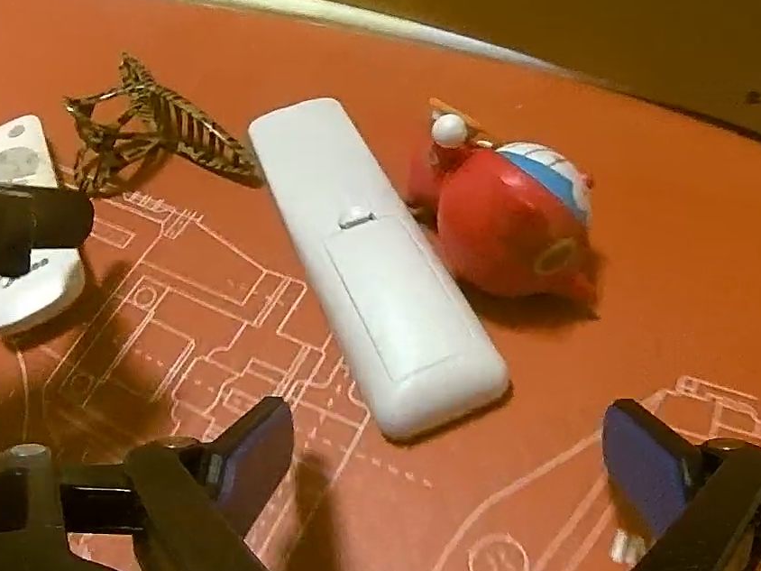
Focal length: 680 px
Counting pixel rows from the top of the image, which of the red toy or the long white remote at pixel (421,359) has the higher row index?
the long white remote

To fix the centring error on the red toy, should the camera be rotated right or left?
right

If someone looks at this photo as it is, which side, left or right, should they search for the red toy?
right

